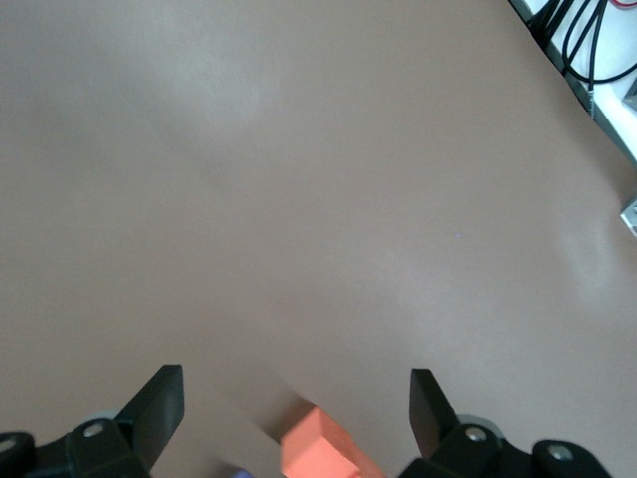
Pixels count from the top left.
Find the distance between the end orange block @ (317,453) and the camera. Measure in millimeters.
417 mm
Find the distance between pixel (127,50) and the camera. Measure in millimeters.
403 mm
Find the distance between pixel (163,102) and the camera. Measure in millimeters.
413 mm
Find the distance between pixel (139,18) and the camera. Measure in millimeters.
400 mm
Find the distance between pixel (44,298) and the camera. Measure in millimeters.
429 mm
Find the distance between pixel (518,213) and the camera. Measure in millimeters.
463 mm
